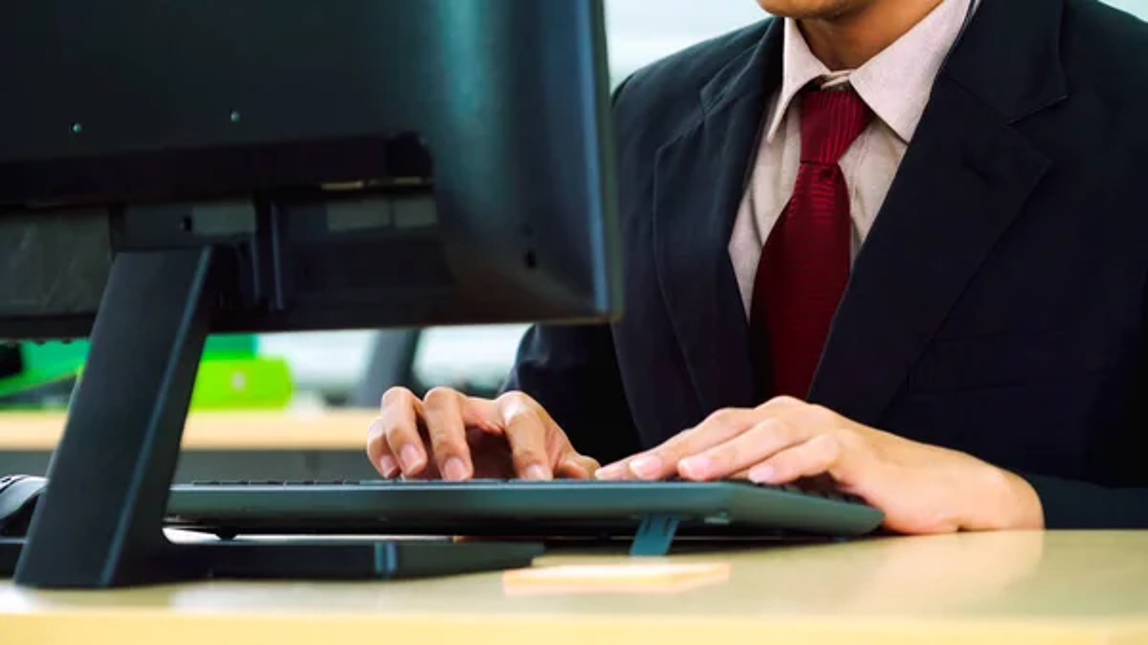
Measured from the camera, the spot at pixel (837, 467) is 1.25 m away.
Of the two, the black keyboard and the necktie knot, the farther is the necktie knot.
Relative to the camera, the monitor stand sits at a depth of 1.08 m.
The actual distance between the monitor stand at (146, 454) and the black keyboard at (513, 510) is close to 0.16 m.
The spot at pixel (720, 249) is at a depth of 1.62 m.
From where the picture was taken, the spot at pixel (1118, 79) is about 1.56 m away.
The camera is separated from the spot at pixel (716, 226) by 1.63 m.
